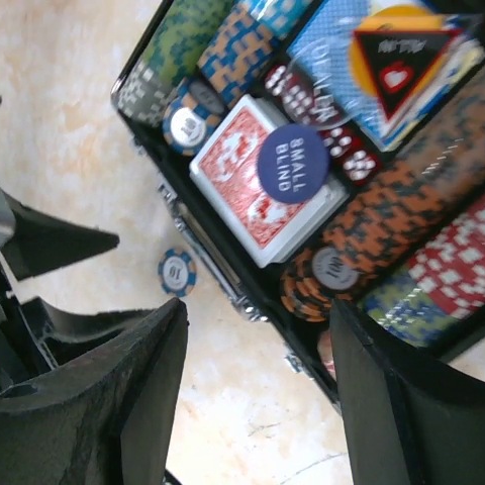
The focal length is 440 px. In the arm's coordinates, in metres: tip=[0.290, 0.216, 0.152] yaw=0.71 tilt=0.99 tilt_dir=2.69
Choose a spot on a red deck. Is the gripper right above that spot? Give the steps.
Red deck: pixel (232, 177)
Spot straight below the gripper: (367, 282)
Gap right in the image ≈ -0.089 m
Gap up in the image ≈ 0.066 m
Image right, in the arm's axes = (cos(yaw), sin(yaw)) = (cos(0.71), sin(0.71)) = (0.758, 0.652)
Image up, in the arm's axes = (-sin(yaw), cos(yaw)) = (-0.652, 0.758)
Move = gap right × image right + gap up × image up = -0.089 × (0.758, 0.652) + 0.066 × (-0.652, 0.758) = (-0.110, -0.008) m
New position = tip + move = (0.290, 0.216) + (-0.110, -0.008) = (0.180, 0.208) m
Length of the move = √((-0.110)² + (-0.008)²) = 0.110 m
Lined up (within 0.02 m)? 0.110 ≥ 0.02, so no
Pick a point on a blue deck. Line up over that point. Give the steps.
Blue deck: pixel (338, 40)
Spot straight below the gripper: (367, 282)
Gap right in the image ≈ -0.012 m
Gap up in the image ≈ 0.134 m
Image right, in the arm's axes = (cos(yaw), sin(yaw)) = (cos(0.71), sin(0.71)) = (0.758, 0.652)
Image up, in the arm's axes = (-sin(yaw), cos(yaw)) = (-0.652, 0.758)
Move = gap right × image right + gap up × image up = -0.012 × (0.758, 0.652) + 0.134 × (-0.652, 0.758) = (-0.096, 0.094) m
New position = tip + move = (0.290, 0.216) + (-0.096, 0.094) = (0.194, 0.310) m
Length of the move = √((-0.096)² + 0.094²) = 0.134 m
Lined up before the move (within 0.02 m)? 0.134 ≥ 0.02, so no
